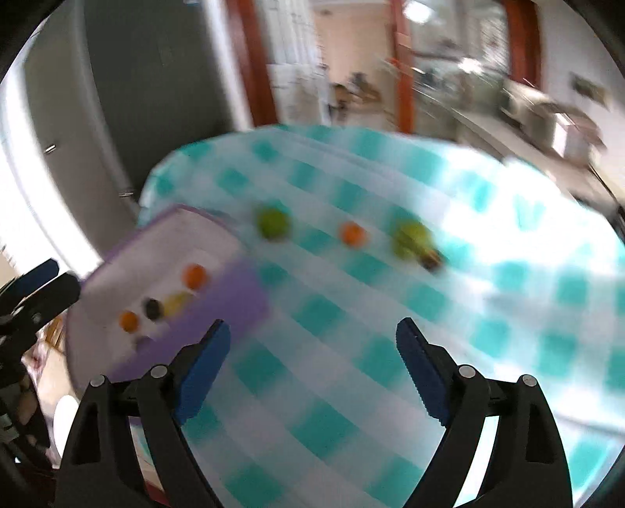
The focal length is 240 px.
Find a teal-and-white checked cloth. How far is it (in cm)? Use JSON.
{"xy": [351, 351], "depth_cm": 30.3}
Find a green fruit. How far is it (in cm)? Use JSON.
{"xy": [273, 222], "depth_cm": 45.6}
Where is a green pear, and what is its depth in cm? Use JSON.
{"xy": [410, 236], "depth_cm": 36.0}
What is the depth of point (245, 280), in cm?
29.1
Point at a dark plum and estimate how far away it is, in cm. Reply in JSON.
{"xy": [152, 308], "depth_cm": 36.6}
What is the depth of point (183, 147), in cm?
77.1
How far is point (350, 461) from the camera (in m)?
0.200
